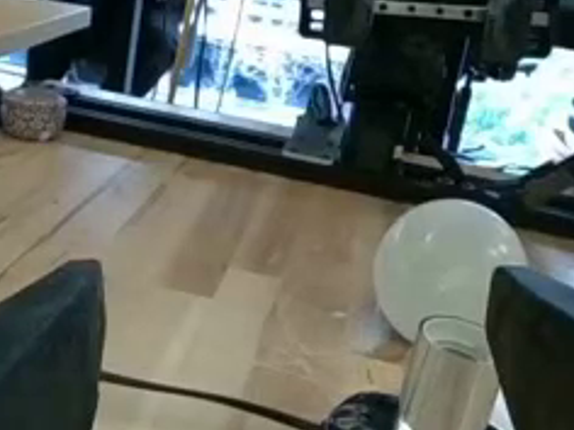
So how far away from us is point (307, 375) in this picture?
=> approximately 45.8 centimeters
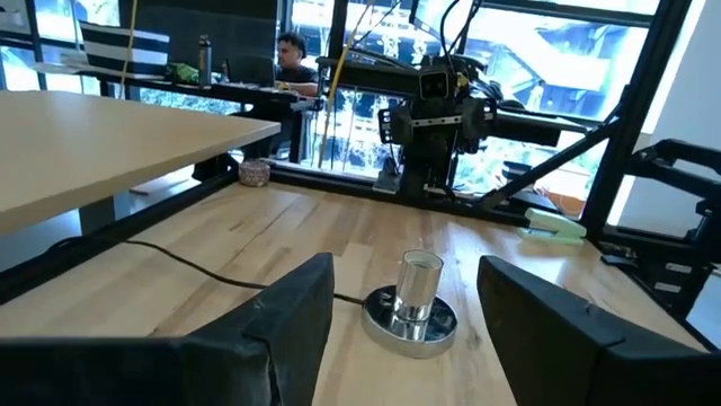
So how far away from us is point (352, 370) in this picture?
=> approximately 32.5 centimeters
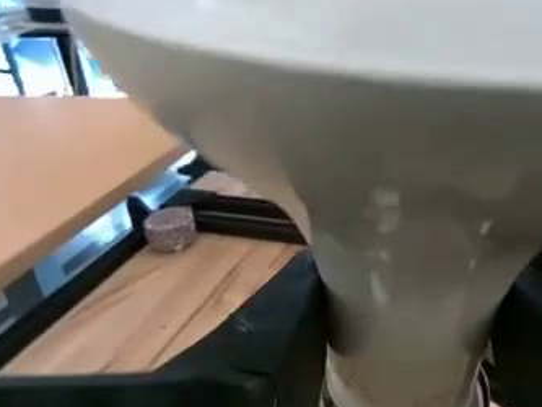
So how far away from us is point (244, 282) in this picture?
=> approximately 62.4 centimeters
